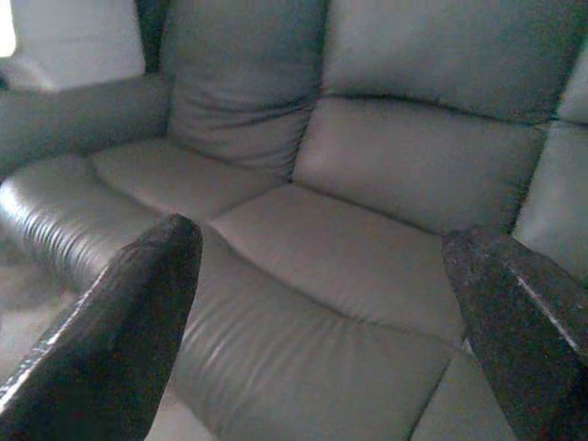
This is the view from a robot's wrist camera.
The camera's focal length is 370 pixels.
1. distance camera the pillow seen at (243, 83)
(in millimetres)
1007 mm
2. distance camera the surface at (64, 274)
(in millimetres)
772 mm
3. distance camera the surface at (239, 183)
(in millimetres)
956 mm
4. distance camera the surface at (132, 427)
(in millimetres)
67 mm
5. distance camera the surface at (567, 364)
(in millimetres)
60 mm
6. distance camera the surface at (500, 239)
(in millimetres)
84 mm
